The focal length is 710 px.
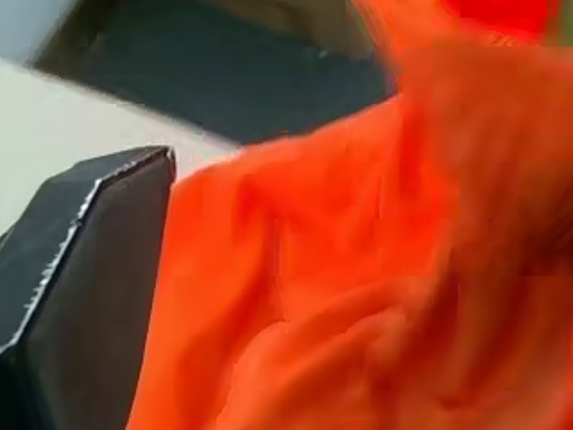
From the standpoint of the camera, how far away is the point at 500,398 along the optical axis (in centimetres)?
10.5

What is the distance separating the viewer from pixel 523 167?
3.36 inches

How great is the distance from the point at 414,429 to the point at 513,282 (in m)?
0.030

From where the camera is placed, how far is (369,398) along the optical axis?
4.93 inches

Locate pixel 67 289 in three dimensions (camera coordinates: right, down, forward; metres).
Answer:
(-0.020, 0.007, 0.069)

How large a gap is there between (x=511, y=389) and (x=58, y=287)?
0.221ft

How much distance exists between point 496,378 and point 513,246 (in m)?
0.023

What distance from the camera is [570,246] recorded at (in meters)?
0.094

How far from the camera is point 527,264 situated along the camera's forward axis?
3.75 inches

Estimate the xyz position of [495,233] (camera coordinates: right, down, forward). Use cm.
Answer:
(2.7, 0.2, 9.3)

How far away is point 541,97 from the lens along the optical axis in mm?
80

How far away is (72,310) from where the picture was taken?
0.070m

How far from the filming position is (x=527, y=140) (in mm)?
83

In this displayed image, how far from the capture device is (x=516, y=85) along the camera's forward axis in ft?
0.262

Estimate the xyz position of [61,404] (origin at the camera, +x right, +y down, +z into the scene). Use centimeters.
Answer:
(-2.0, 1.7, 6.8)
